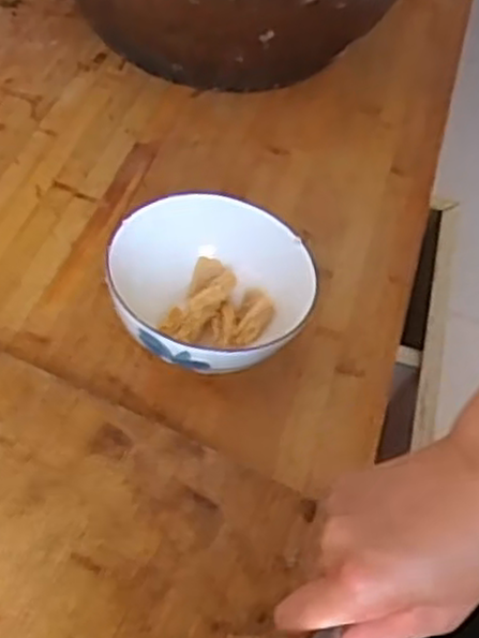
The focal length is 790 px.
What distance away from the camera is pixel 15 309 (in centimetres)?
57.3

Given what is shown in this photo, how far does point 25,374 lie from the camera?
510mm

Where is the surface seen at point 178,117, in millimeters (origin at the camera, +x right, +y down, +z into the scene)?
(-58, -188, 742)

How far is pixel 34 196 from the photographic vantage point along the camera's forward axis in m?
0.645

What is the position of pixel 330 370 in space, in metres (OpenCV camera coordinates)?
(0.064, 0.037, 0.588)

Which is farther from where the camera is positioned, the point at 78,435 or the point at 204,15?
the point at 204,15

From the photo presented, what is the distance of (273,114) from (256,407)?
0.342m

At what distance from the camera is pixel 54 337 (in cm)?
56.1

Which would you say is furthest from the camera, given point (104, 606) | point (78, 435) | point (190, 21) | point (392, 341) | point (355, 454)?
point (190, 21)

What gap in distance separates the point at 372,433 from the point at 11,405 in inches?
9.67

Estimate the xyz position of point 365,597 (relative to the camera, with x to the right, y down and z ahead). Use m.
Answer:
(0.051, 0.115, 0.336)

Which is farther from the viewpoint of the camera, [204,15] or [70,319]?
[204,15]

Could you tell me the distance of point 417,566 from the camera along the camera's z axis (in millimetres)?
338

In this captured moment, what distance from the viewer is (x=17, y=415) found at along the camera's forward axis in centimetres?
49.3

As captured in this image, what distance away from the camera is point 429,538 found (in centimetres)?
33.9

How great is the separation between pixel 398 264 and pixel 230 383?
19.0cm

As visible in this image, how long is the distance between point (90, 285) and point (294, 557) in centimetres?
24.7

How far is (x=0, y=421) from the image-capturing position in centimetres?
48.9

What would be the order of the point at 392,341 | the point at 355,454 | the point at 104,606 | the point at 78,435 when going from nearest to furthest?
the point at 104,606 < the point at 78,435 < the point at 355,454 < the point at 392,341

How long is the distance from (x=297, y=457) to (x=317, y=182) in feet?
0.919

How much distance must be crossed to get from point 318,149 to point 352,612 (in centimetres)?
49.9

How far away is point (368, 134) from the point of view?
0.782 m

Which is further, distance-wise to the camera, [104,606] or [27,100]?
[27,100]
